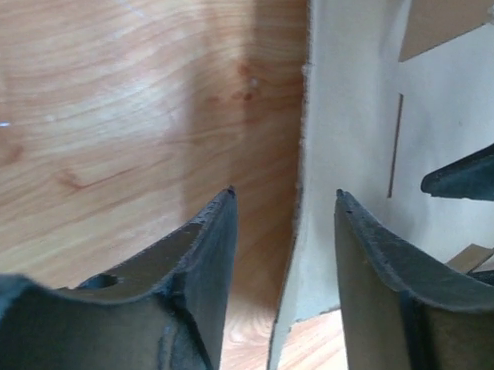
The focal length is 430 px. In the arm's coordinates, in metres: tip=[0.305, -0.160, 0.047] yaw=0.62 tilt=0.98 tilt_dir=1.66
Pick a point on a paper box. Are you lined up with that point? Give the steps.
Paper box: pixel (389, 88)
Where the gripper would land if lowered straight down: (226, 182)
Offset right in the image ≈ 0.102 m
Offset up in the image ≈ 0.044 m
Image right, in the arm's axes = (cos(yaw), sin(yaw)) = (cos(0.62), sin(0.62)) = (0.814, 0.581)
Image up, in the arm's axes = (-sin(yaw), cos(yaw)) = (-0.581, 0.814)
Move = offset right × image right + offset up × image up = 0.102 × (0.814, 0.581) + 0.044 × (-0.581, 0.814) = (0.057, 0.095) m
Target = tip + move = (0.305, -0.160) + (0.057, 0.095) = (0.362, -0.065) m
Distance to move = √(0.057² + 0.095²) = 0.111 m
Lined up (within 0.02 m)? 0.111 ≥ 0.02, so no
